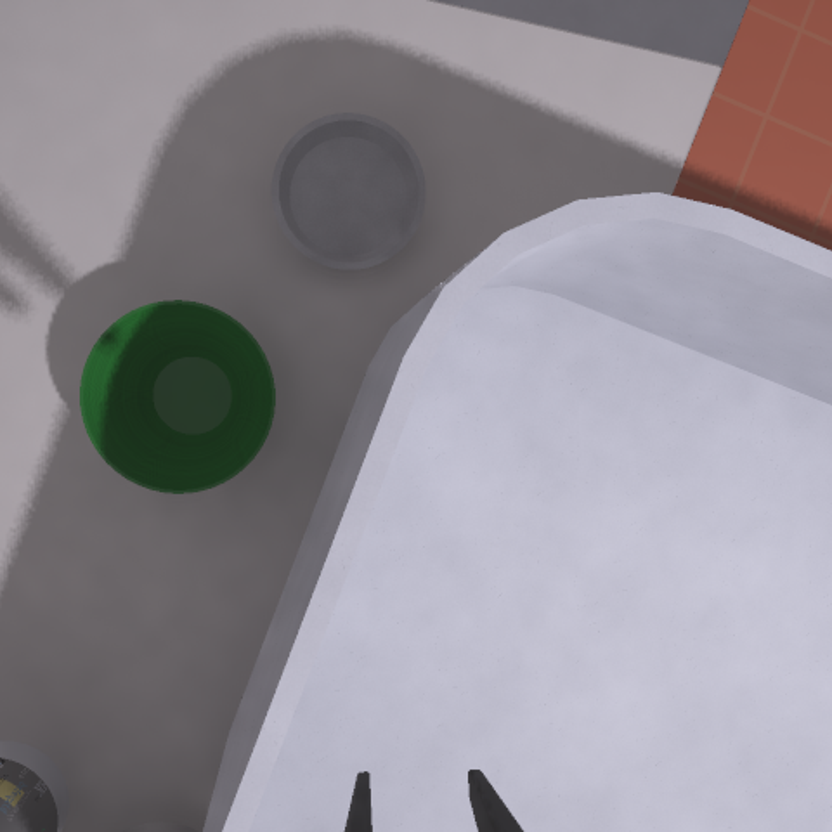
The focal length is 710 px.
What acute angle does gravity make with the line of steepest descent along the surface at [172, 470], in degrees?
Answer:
33°
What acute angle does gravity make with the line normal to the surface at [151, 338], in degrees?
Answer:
56°
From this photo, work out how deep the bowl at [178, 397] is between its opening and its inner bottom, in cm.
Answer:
3 cm
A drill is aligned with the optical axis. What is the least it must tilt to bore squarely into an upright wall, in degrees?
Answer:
82°
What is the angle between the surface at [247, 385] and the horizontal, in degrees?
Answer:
56°
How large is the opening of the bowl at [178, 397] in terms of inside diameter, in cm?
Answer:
8 cm
